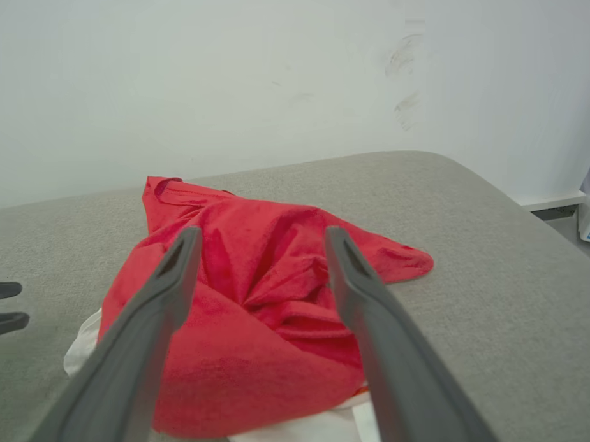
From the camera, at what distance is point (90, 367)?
5.7 centimetres

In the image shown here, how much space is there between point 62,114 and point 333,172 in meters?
0.508

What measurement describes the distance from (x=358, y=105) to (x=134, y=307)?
2.076 ft

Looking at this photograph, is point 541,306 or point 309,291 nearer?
point 309,291

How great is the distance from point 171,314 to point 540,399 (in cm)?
24.6

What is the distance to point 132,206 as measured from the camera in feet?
1.329

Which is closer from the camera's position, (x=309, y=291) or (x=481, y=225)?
(x=309, y=291)

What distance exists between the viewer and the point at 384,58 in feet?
1.922

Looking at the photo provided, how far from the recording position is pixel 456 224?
0.352 meters

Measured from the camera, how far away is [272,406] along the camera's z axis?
0.587ft

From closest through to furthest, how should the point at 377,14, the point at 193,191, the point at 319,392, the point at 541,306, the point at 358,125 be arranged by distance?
the point at 319,392 < the point at 541,306 < the point at 193,191 < the point at 377,14 < the point at 358,125

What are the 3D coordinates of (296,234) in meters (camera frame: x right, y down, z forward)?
(0.001, 0.010, 0.240)

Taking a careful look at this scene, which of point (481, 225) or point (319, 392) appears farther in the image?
point (481, 225)

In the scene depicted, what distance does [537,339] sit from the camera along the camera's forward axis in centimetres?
24.1

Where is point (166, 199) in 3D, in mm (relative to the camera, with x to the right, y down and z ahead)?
(-145, -26, 340)

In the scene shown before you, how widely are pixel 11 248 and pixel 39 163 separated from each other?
0.326 m

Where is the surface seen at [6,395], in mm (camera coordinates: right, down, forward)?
(-211, 129, 200)

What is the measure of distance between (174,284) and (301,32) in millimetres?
573

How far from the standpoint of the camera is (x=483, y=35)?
594mm

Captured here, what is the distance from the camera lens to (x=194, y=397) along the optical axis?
165 millimetres

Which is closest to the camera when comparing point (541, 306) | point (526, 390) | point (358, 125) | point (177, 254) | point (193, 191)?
point (177, 254)

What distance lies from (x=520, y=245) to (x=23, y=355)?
0.459 metres

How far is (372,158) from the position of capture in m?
0.505
